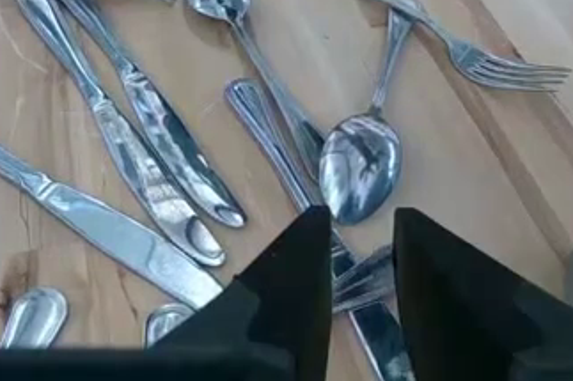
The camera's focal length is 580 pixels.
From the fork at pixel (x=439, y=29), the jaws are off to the left as seen in the photo.
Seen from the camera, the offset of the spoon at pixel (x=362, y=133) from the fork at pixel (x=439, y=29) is 5.5 cm to the left, 6.7 cm down and 6.7 cm back.
